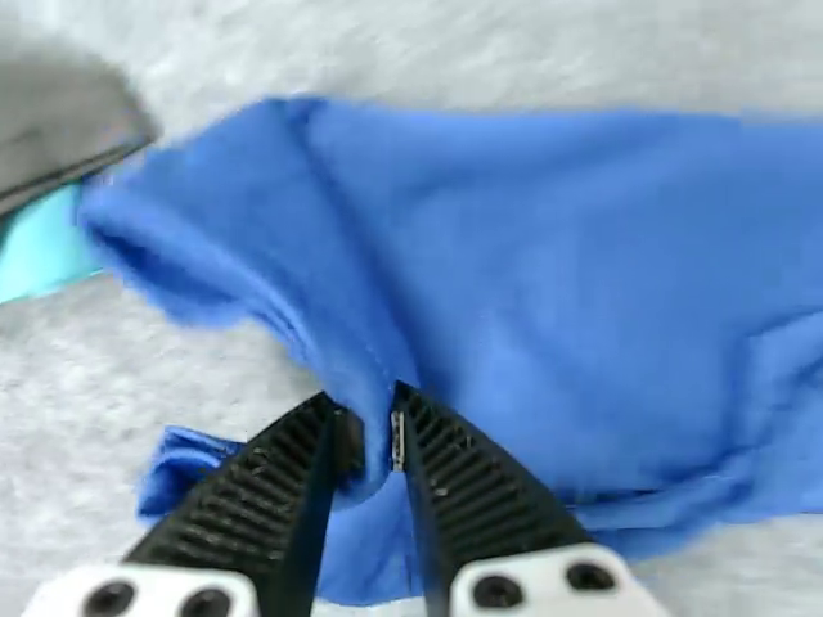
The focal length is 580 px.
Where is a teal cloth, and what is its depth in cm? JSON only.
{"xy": [46, 256], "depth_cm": 16.9}
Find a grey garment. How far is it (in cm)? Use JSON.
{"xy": [72, 118], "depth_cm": 17.3}
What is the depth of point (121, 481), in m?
0.195
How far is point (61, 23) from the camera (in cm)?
17.2
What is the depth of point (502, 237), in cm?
16.7
